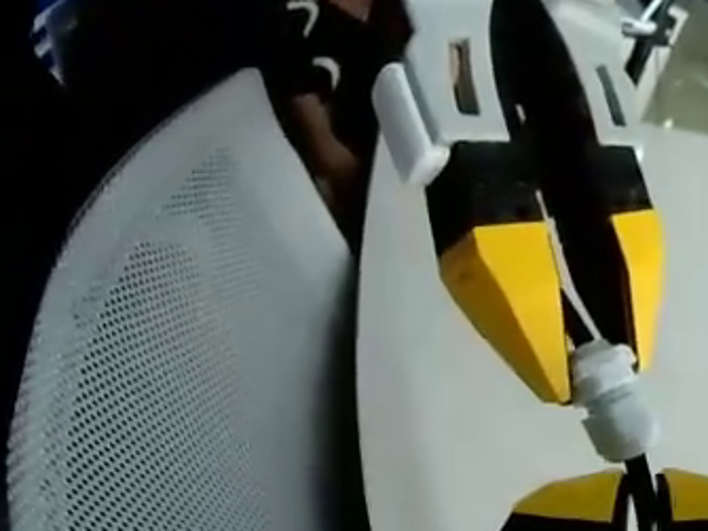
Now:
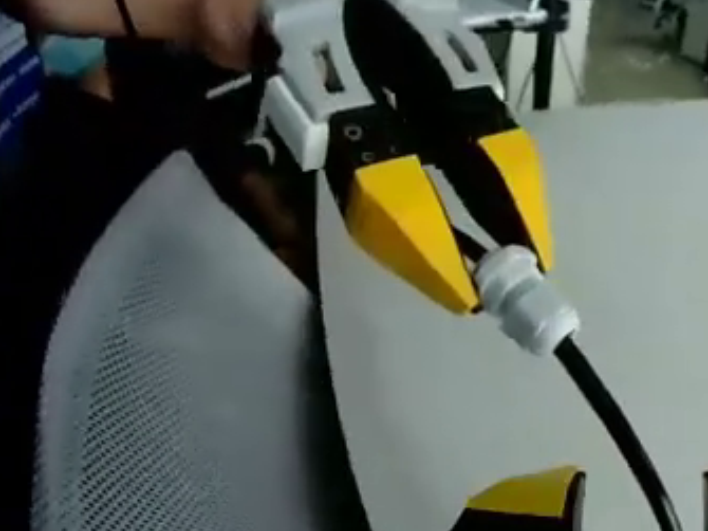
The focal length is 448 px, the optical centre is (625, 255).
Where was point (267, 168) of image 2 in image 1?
[328, 93]
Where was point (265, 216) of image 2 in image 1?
[314, 141]
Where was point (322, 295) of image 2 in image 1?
[361, 259]
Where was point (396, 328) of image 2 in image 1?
[435, 313]
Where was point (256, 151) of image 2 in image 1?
[321, 74]
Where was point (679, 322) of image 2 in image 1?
out of view
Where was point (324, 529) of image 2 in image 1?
[316, 501]
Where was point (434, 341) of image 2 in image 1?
[472, 338]
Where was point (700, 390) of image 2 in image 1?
out of view
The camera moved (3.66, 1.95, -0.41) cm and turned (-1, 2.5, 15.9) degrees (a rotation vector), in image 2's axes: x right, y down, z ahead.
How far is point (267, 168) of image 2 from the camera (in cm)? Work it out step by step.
Match in image 1: (328, 93)
Lens distortion: too large to triangulate
Depth by eye ≈ 69.7 cm
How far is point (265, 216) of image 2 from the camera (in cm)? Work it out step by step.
Match in image 1: (314, 141)
Lens distortion: too large to triangulate
Depth by eye ≈ 62.6 cm
